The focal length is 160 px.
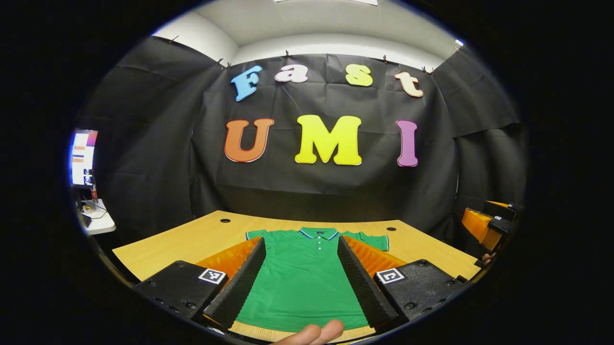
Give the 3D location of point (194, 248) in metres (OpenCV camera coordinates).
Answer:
(-0.361, 0.269, 0.340)

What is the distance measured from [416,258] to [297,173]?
67.4 centimetres

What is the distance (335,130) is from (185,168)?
916mm

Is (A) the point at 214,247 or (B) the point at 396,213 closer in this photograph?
(A) the point at 214,247

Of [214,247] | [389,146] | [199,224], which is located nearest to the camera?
[214,247]

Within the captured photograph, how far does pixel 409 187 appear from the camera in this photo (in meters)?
0.685

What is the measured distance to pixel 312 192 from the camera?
76.2 centimetres

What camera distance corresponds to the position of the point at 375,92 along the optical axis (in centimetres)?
74.0

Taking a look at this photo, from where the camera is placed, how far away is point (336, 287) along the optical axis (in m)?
0.248

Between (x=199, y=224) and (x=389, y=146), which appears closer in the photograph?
(x=199, y=224)

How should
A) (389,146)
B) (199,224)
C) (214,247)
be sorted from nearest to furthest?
(214,247) → (199,224) → (389,146)

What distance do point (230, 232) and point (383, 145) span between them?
859 mm

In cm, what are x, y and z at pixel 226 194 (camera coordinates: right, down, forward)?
(-46.4, 12.7, 79.5)

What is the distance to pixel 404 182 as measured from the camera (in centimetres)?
69.4

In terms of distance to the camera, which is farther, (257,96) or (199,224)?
(257,96)

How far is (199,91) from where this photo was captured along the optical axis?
2.484 ft

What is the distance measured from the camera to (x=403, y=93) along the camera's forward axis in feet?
2.218

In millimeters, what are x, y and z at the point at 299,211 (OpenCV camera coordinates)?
(-36, 212, 783)

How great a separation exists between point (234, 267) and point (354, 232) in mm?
638

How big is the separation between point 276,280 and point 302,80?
1125 mm

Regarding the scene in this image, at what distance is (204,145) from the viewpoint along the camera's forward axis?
2.555 feet

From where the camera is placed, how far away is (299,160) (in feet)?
2.559

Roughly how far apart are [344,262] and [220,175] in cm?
86.8
